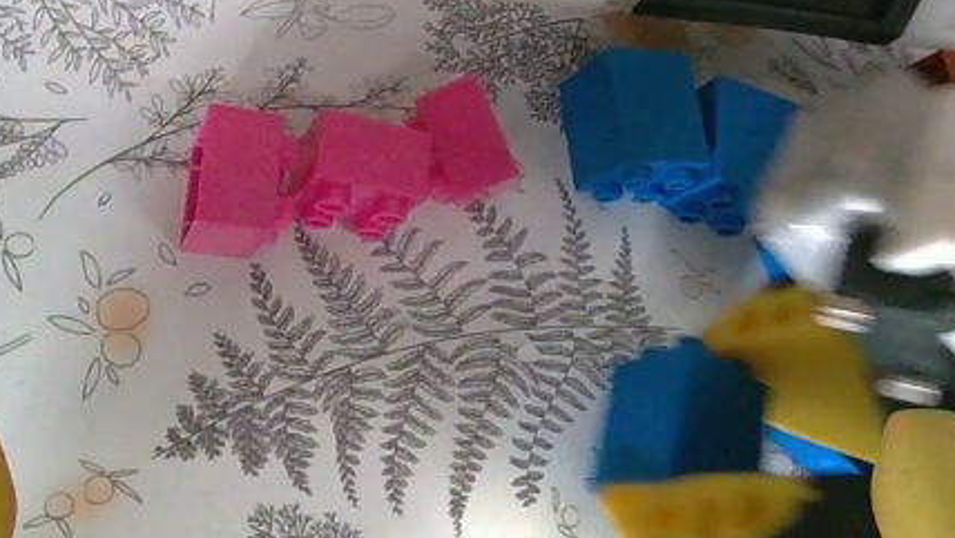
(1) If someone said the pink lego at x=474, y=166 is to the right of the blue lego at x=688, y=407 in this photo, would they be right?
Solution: No
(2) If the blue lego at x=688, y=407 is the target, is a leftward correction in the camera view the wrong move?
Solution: Yes
